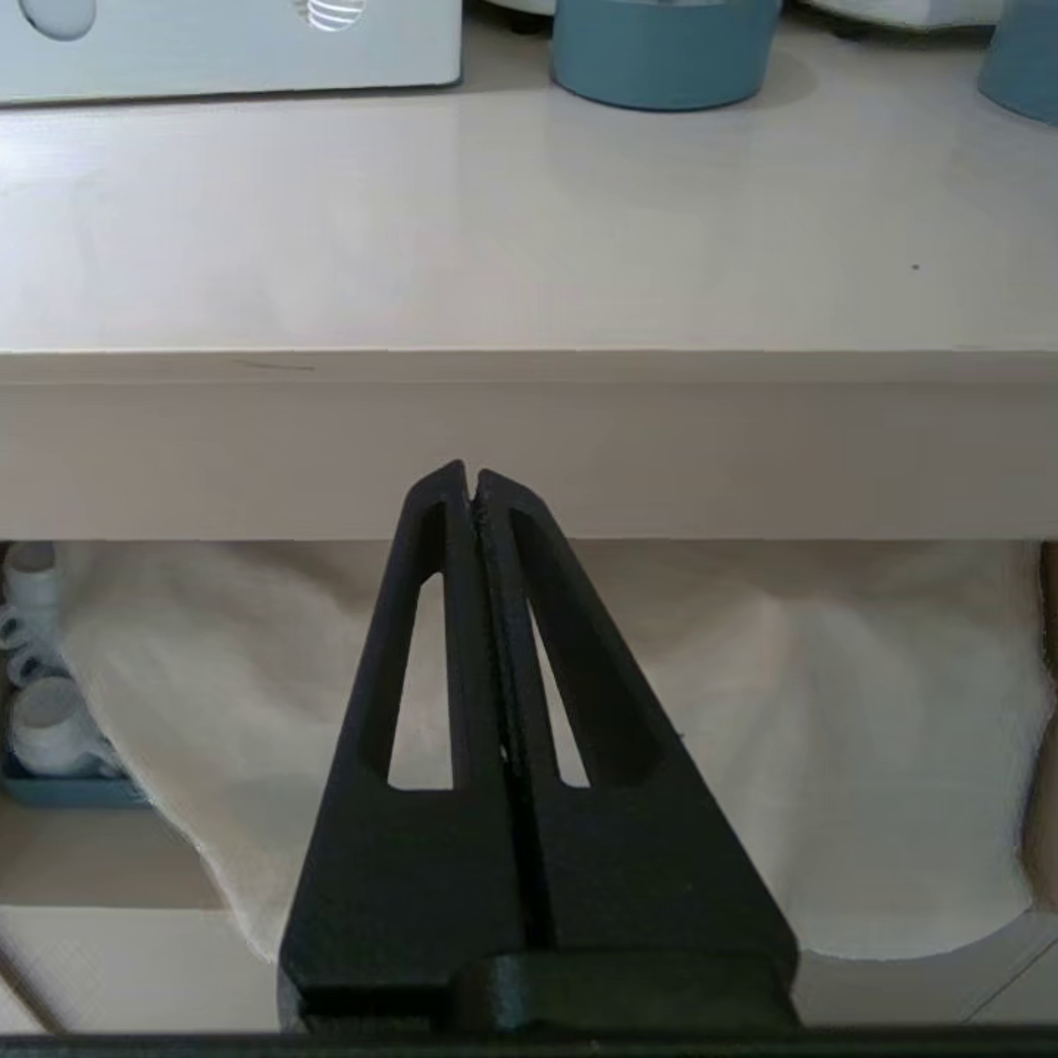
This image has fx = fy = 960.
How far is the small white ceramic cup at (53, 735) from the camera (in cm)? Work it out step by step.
Real size: about 7.8 cm
Endpoints: (29, 685), (73, 777)
Apparent size = sqrt((73 - 29)^2 + (777 - 685)^2) = 102 px
Distance = focal length * real size / apparent size = 960 * 7.8 / 102 = 73.4 cm
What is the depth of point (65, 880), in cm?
72.0
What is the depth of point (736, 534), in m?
0.41
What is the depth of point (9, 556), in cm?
72.4
